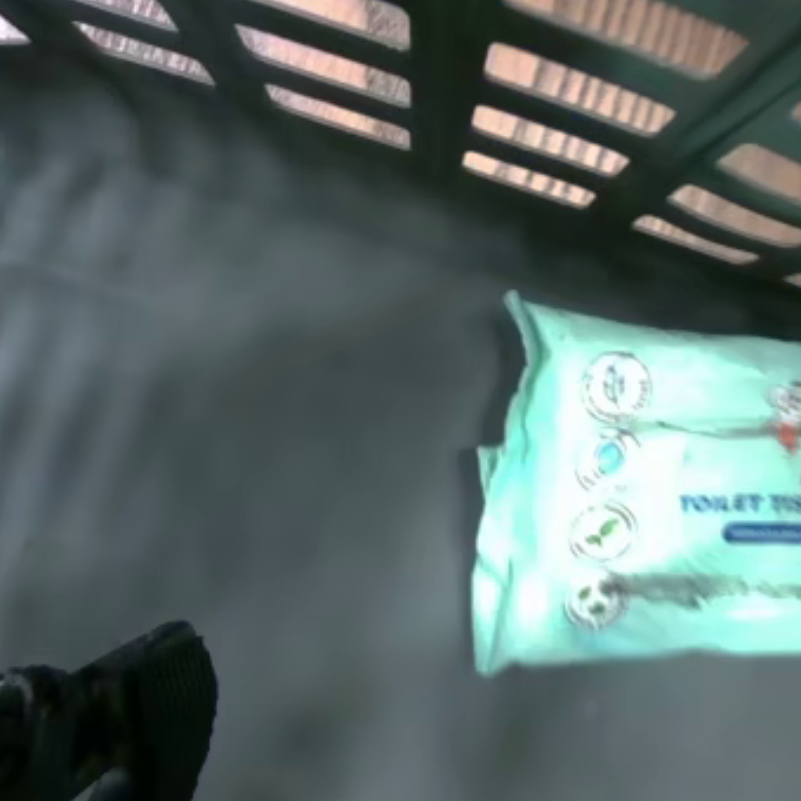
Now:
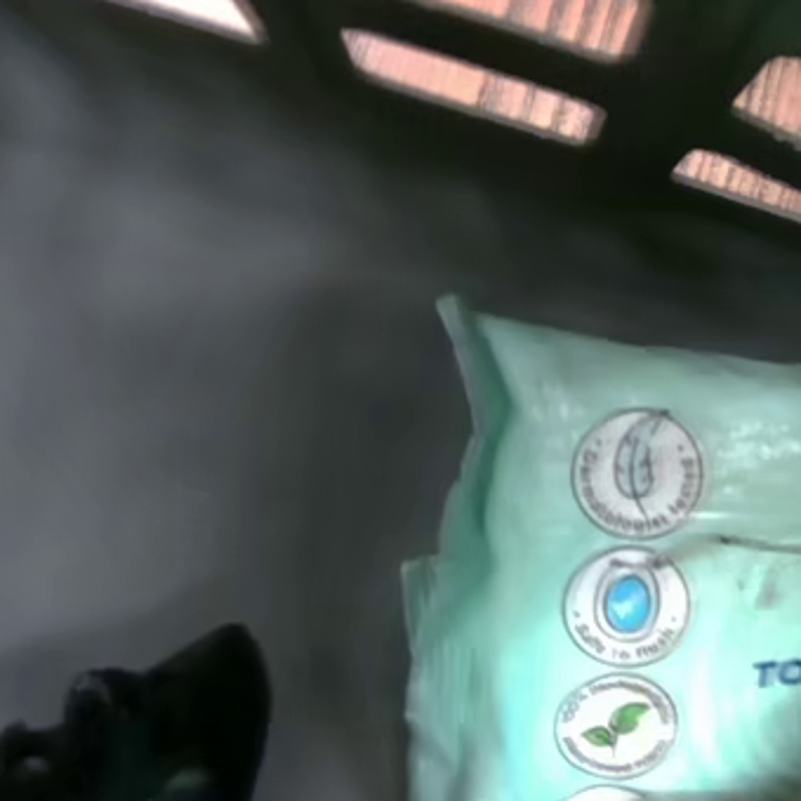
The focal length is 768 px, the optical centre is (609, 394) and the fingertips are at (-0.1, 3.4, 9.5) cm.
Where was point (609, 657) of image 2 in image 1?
[599, 491]
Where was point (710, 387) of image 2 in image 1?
[656, 340]
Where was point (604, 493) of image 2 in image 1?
[598, 398]
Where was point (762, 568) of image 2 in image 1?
[683, 443]
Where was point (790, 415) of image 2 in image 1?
[699, 357]
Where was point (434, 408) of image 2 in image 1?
[482, 363]
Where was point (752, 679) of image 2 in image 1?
[678, 506]
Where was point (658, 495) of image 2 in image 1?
[627, 400]
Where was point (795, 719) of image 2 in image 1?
[702, 532]
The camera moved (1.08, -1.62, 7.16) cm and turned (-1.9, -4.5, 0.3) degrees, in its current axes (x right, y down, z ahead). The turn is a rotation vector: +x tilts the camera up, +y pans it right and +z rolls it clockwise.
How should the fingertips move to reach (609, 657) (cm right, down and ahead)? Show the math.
In image 1: (599, 491)
Lens distortion: small
Without the rotation = (599, 491) rotated by (1.9, 4.5, -0.3) degrees = (660, 465)
Parallax in y = 465 − 657 = -192 px
Pixels from centre = 465 − 394 = 71 px
Depth = (focal length × move down − pixels from centre × move ahead) ÷ parallax = (768 × (-1.62) − 71 × 7.16) ÷ (-192) = (-1244.16 − 508.36) ÷ (-192) = -1752.52 ÷ (-192) = 9.1 cm
Right of the camera = (x − centre x) × depth ÷ focal length = (609 − 609) × 9.1 ÷ 768 = 0.0 cm
Down from the camera = (y − centre y) × depth ÷ focal length = (657 − 394) × 9.1 ÷ 768 = 3.1 cm
From the fingertips = (right, down, depth) − fingertips = (0.0, 3.1, 9.1) − (-0.1, 3.4, 9.5) = (0.1, -0.3, -0.4) cm
If I closed now, would that point be between the fingertips? yes
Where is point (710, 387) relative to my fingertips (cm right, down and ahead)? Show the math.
In image 1: (656, 340)
Lens distortion: small
Without the rotation = (656, 340) rotated by (1.9, 4.5, -0.3) degrees = (717, 313)
Parallax in y = 313 − 387 = -74 px
Pixels from centre = 313 − 394 = -81 px
Depth = (focal length × move down − pixels from centre × move ahead) ÷ parallax = (768 × (-1.62) − (-81) × 7.16) ÷ (-74) = (-1244.16 − (-579.96)) ÷ (-74) = -664.2 ÷ (-74) = 9.0 cm
Right of the camera = (x − centre x) × depth ÷ focal length = (710 − 609) × 9.0 ÷ 768 = 1.2 cm
Down from the camera = (y − centre y) × depth ÷ focal length = (387 − 394) × 9.0 ÷ 768 = -0.1 cm
From the fingertips = (right, down, depth) − fingertips = (1.2, -0.1, 9.0) − (-0.1, 3.4, 9.5) = (1.3, -3.5, -0.5) cm
If I closed now, would that point be between the fingertips? no
